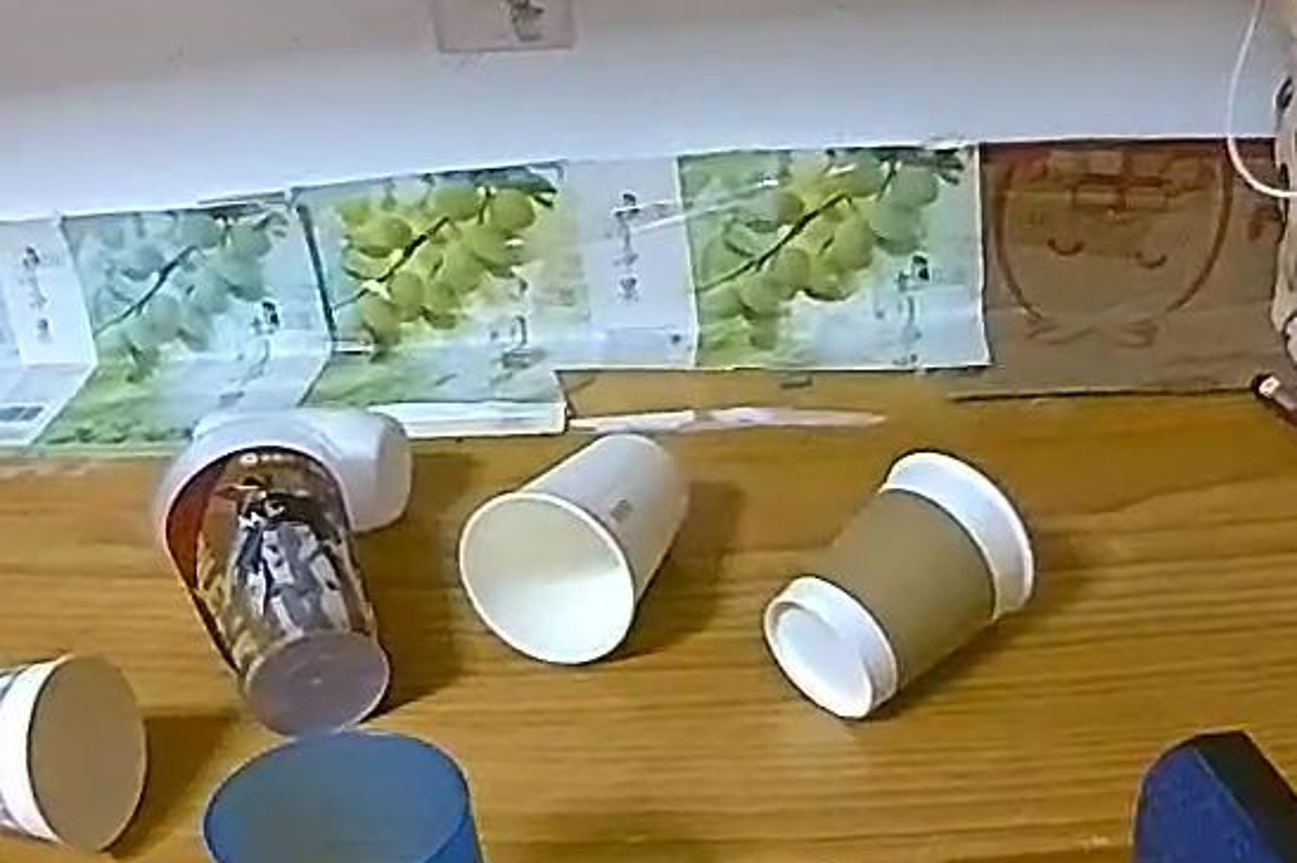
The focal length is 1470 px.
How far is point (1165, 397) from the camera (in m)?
0.653
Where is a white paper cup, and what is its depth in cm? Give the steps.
Position in the image: (574, 541)
Edges: (491, 500), (655, 580)
Span in the image = √((655 - 491)² + (580 - 500)²) = 182 px
Actual span ≈ 6.8 cm
Depth = focal length · actual span / span in the image = 1470 · 6.8 / 182 = 54.9 cm
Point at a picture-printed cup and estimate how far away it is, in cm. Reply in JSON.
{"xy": [283, 577], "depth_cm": 52.6}
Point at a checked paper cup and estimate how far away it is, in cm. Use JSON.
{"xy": [17, 748], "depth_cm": 45.6}
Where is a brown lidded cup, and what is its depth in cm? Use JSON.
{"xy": [899, 577], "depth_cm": 48.7}
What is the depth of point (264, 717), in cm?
51.7
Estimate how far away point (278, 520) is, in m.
0.547
